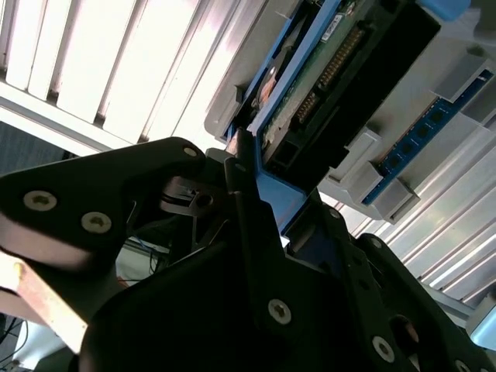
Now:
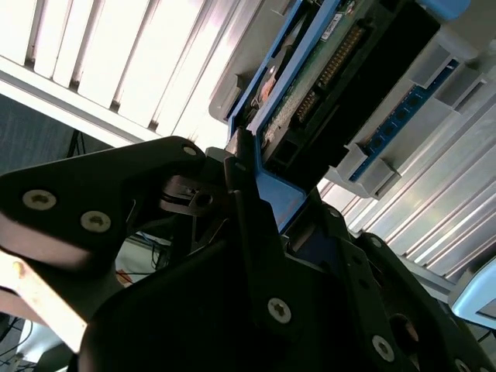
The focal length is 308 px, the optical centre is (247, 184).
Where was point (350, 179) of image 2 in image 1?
[363, 202]
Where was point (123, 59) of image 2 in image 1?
[107, 68]
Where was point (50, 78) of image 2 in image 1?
[25, 90]
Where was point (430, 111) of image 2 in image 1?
[454, 128]
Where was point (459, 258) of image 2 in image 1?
[479, 281]
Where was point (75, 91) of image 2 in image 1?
[54, 103]
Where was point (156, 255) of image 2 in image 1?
[154, 262]
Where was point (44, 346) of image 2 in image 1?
[41, 352]
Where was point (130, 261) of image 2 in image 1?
[128, 268]
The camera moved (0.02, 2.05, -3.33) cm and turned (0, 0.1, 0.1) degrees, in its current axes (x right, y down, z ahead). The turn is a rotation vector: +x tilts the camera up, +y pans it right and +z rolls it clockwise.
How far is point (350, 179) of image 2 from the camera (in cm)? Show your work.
Same point in image 1: (363, 202)
Lens distortion: small
Corrected for the turn = (363, 202) rotated by (0, -0.1, -0.1) degrees = (362, 202)
Disparity in y = 202 - 179 = 23 px
Pixels from centre = 202 - 184 = 18 px
Depth = (focal length × move down - pixels from centre × move ahead) / disparity = (308 × 2.05 - 18 × (-3.33)) / 23 = (631.4 - (-59.94)) / 23 = 691.34 / 23 = 30.1 cm
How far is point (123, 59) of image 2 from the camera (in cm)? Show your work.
Same point in image 1: (107, 68)
Lens distortion: small
Corrected for the turn = (107, 68) rotated by (0, -0.1, -0.1) degrees = (106, 68)
Disparity in x = 106 - 123 = -17 px
Pixels from centre = 106 - 247 = -141 px
Depth = (focal length × move right - pixels from centre × move ahead) / disparity = (308 × 0.02 - (-141) × (-3.33)) / (-17) = (6.16 - 469.53) / (-17) = -463.37 / (-17) = 27.3 cm
